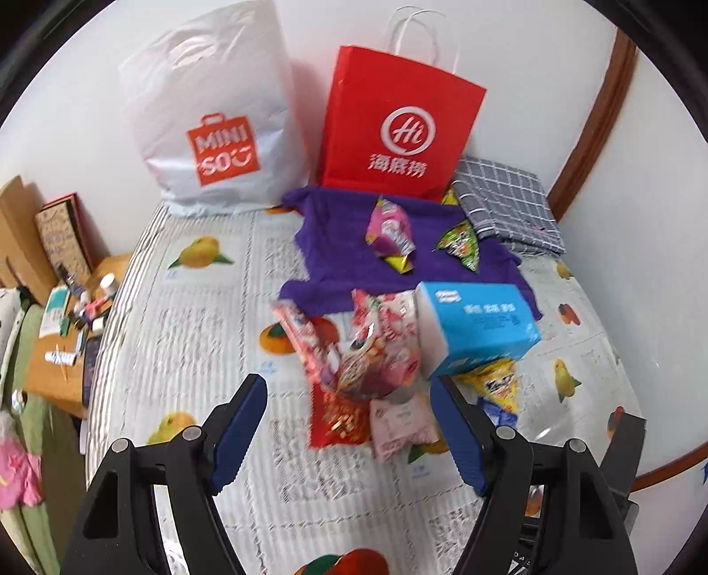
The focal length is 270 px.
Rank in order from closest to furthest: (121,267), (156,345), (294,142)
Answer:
(156,345)
(294,142)
(121,267)

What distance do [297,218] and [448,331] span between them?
282 millimetres

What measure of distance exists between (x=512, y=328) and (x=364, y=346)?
17.3cm

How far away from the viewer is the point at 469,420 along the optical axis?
78mm

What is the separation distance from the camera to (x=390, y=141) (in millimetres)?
357

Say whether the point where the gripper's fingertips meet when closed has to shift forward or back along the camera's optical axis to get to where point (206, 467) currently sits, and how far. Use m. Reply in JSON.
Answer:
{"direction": "back", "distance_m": 0.071}

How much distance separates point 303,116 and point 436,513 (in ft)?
1.929

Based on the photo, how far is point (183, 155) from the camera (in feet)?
0.915

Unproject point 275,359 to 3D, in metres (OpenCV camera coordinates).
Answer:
(-0.070, 0.050, 0.254)

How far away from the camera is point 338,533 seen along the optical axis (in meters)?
0.165

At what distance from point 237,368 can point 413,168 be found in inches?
15.44

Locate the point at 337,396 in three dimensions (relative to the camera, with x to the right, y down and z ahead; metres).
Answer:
(-0.009, 0.073, 0.214)

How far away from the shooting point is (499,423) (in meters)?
0.236

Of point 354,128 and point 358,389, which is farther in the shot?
point 354,128

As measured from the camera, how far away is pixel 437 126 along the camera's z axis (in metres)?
0.337

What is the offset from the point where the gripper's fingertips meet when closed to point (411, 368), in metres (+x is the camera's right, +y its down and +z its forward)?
(0.055, 0.018, 0.097)

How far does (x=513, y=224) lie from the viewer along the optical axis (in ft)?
1.456

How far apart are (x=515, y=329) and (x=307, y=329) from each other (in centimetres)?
22.6

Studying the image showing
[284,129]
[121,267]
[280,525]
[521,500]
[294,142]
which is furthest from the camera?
[121,267]

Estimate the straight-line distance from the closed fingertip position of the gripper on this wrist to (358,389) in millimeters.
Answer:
90

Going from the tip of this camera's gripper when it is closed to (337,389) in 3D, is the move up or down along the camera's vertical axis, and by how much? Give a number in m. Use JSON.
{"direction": "down", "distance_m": 0.031}

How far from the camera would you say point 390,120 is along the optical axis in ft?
1.066

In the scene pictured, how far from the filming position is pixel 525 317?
278 millimetres

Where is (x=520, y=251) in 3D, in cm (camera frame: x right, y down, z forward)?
(35.7, -11.7, 47.7)

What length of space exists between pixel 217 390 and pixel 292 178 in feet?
1.029

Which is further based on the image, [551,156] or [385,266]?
[551,156]

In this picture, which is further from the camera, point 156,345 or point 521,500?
point 156,345
